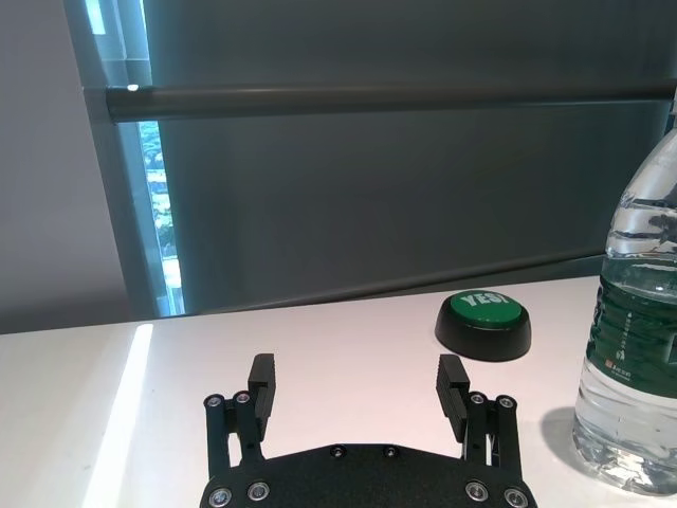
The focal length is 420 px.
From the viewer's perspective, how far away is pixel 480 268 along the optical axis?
34.76 inches

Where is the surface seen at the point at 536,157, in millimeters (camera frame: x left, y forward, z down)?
(-512, 1045, -244)

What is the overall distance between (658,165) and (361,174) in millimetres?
734

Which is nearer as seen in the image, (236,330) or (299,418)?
(299,418)

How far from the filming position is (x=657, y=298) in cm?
20.7

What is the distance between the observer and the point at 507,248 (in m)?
1.103

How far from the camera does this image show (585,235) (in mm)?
1175

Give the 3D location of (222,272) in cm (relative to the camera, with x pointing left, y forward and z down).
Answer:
(24.5, 90.7, 4.2)

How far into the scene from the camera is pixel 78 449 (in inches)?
10.76

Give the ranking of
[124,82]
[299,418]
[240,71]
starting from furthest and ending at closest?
[240,71] → [124,82] → [299,418]

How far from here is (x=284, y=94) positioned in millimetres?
604

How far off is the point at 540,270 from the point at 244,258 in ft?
2.199

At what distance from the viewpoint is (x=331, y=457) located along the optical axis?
10.5 cm

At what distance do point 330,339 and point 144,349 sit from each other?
0.174 meters

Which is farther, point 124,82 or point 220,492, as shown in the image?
point 124,82

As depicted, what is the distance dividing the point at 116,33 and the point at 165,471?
2.394ft

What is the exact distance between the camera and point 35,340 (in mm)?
405

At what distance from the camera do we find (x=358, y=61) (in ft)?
2.815

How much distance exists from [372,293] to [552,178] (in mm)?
636

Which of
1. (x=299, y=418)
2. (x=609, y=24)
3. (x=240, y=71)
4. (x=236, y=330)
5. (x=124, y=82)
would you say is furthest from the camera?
(x=609, y=24)

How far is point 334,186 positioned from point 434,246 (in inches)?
12.07

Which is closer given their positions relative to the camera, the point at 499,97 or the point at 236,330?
the point at 236,330

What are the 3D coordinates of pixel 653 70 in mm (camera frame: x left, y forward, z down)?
(-867, 1119, -498)
